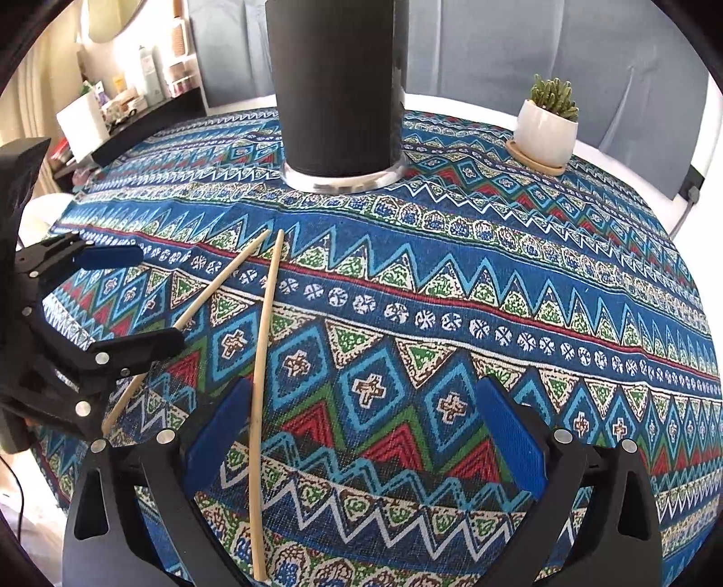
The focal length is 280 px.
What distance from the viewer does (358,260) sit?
160 millimetres

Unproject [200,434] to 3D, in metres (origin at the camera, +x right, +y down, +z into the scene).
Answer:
(-0.047, 0.040, 0.066)

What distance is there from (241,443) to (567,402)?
0.155 metres

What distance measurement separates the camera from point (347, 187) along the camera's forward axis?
0.661 ft

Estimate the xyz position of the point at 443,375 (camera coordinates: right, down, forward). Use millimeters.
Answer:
(37, 34, 118)

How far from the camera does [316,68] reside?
0.428 feet

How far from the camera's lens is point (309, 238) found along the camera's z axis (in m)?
0.171

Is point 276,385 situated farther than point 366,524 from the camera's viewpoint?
Yes

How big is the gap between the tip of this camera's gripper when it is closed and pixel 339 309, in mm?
36

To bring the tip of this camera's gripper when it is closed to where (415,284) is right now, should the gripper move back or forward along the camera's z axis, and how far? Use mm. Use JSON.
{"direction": "forward", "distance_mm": 20}

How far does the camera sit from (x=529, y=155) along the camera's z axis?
9.71 inches

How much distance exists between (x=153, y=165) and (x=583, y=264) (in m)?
0.525

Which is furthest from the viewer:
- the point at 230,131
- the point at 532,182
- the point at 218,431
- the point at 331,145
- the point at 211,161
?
the point at 230,131

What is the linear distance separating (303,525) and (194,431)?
57mm

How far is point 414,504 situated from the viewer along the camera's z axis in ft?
0.281

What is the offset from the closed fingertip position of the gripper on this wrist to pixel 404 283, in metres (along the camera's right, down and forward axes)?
(0.023, -0.046, 0.021)

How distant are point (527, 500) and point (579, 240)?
200mm

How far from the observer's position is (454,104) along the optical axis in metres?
0.397

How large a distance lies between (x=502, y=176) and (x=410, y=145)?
0.340ft

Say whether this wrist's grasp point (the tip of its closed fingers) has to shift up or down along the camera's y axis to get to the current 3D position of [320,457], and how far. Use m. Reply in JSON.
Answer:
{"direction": "down", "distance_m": 0.026}

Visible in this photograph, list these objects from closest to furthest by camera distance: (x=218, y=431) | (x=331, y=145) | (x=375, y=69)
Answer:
(x=218, y=431), (x=375, y=69), (x=331, y=145)

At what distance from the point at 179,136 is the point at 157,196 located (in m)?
0.269

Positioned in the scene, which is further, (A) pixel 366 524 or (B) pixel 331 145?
(B) pixel 331 145

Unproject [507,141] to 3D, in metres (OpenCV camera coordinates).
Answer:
(0.185, -0.201, 0.273)

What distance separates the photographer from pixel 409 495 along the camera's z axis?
8.8 centimetres

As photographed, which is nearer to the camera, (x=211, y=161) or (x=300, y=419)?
(x=300, y=419)

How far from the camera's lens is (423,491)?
89 mm
